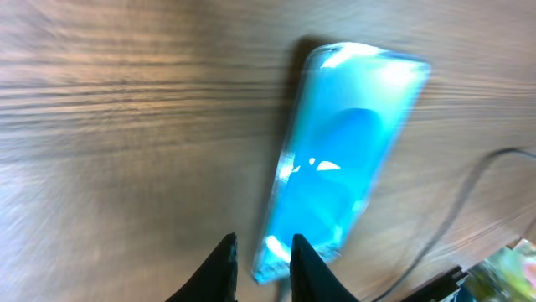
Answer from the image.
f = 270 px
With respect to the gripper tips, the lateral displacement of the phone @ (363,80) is 4.2 centimetres to the right.
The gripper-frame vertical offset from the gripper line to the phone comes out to 4.8 centimetres up.
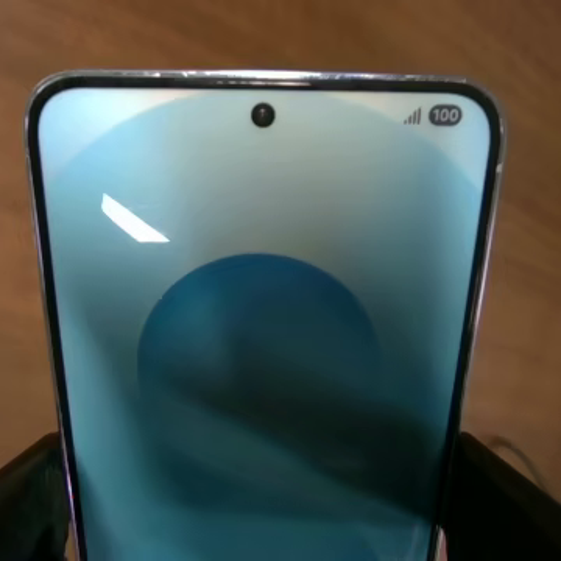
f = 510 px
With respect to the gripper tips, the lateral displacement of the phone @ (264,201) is 0.1 centimetres to the right.
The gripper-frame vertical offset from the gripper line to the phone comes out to 5.0 centimetres up.
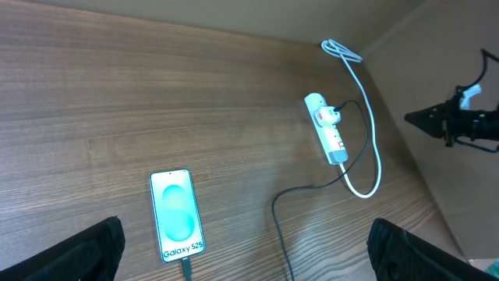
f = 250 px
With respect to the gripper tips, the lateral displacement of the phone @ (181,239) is 11.2 centimetres to the left.
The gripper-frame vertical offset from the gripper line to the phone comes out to 25.2 centimetres down.
